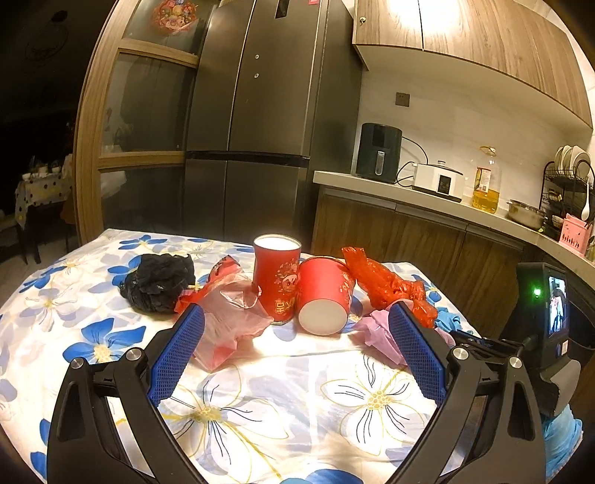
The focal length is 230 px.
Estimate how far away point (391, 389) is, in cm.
16.6
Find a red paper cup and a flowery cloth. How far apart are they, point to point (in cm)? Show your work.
Red paper cup: pixel (325, 281), depth ≈ 24.4 cm
Flowery cloth: pixel (302, 407), depth ≈ 14.9 cm
Difference across the image ≈ 9.3 cm
Depth difference = 24.4 - 14.9 = 9.5 cm
Distance = sqrt(difference across the image^2 + depth difference^2) = sqrt(9.3^2 + 9.5^2) = 13.3 cm
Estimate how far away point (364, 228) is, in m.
0.87
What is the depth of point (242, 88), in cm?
80.0
